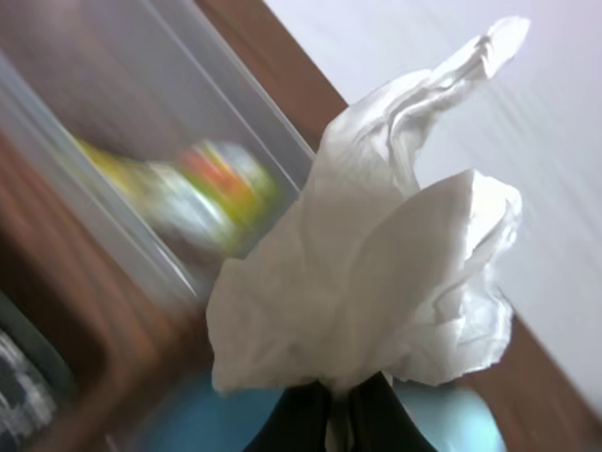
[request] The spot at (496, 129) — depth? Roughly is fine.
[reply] About 0.40 m
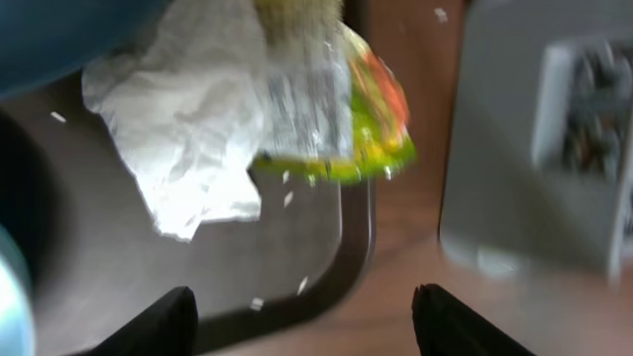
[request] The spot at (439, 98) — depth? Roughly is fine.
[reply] About 0.24 m
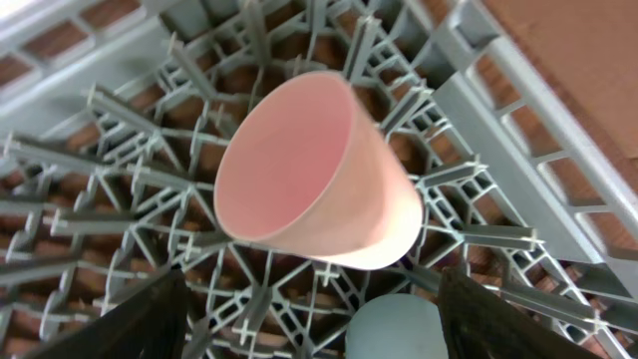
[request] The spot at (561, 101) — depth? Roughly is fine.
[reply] About 0.29 m
